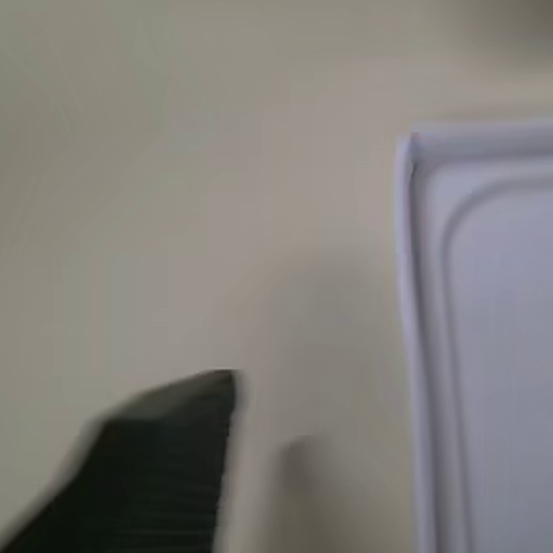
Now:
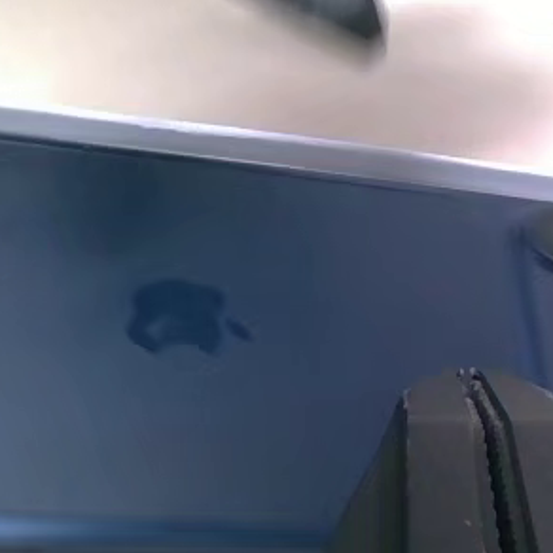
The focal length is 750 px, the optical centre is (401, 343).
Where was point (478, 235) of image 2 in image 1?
out of view
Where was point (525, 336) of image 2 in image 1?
out of view
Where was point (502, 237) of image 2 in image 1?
out of view
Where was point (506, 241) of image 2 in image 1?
out of view
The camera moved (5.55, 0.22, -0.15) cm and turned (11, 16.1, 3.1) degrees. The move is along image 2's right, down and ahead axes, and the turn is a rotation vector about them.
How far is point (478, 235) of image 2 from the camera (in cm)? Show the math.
Match in image 1: out of view, so can't triangulate
Depth by eye ≈ 15.2 cm
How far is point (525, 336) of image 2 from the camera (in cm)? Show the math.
Match in image 1: out of view, so can't triangulate
Depth by eye ≈ 14.0 cm
